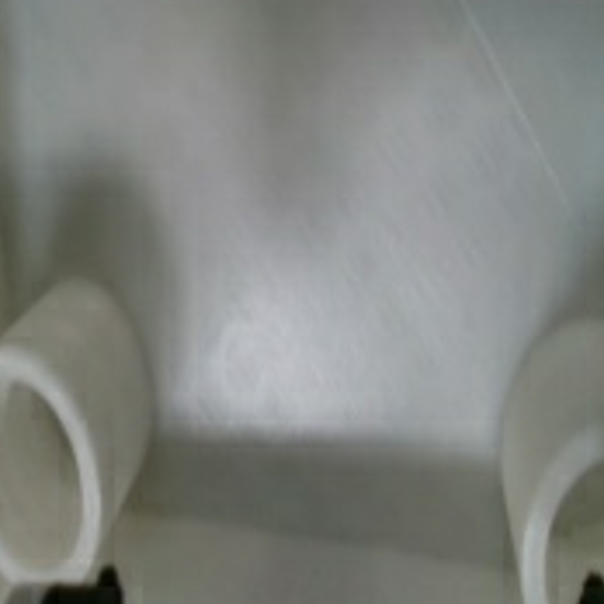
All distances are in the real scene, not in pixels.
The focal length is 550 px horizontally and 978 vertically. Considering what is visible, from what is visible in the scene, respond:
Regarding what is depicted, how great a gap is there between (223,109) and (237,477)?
0.165 ft

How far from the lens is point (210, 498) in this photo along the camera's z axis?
13.7cm

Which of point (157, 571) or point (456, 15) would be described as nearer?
point (456, 15)

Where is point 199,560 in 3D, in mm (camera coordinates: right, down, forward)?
(-24, 35, 130)

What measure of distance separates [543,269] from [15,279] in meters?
0.121

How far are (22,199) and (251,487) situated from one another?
6.6cm

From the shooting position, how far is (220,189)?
122 millimetres

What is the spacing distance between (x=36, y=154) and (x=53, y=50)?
0.015 m

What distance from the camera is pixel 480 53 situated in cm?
10.7

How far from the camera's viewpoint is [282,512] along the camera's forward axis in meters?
0.134

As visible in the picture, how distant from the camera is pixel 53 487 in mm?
132

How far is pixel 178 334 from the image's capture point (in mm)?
130

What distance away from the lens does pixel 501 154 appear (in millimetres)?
109

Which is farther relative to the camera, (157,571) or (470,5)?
(157,571)

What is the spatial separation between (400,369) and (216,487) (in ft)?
0.160

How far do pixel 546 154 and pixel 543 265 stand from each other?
0.042 feet

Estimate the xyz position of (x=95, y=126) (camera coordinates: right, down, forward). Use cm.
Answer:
(-4.6, -2.2, 12.4)

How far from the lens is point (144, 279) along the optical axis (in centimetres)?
12.9

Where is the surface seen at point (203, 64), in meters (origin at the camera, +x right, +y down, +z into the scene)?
(-0.021, -0.028, 0.117)

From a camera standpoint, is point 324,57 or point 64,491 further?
point 64,491

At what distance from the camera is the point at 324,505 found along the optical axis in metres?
0.132
